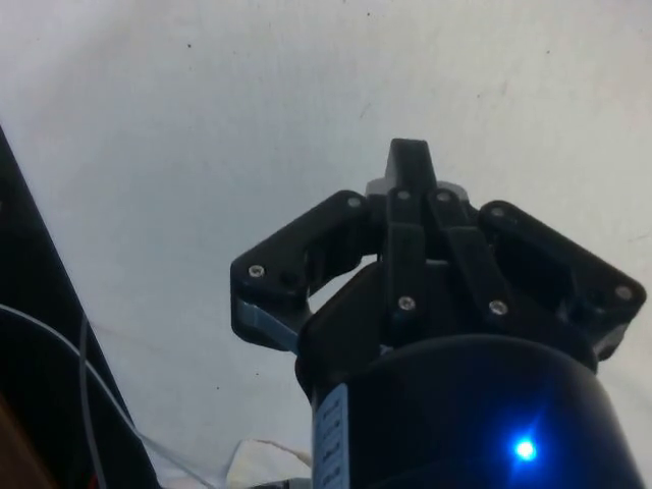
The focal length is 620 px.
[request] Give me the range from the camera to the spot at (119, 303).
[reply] The depth is 24.8 inches.
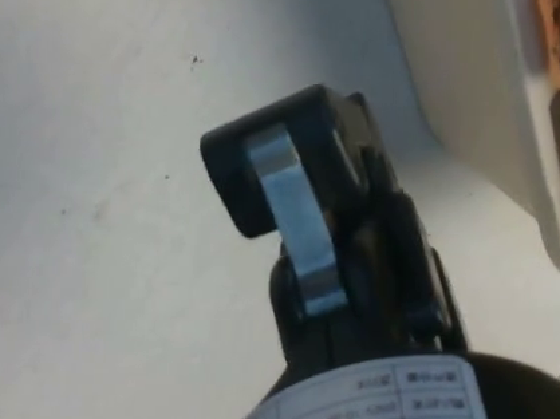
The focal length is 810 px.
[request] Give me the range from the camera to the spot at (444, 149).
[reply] The depth is 18.3 inches.
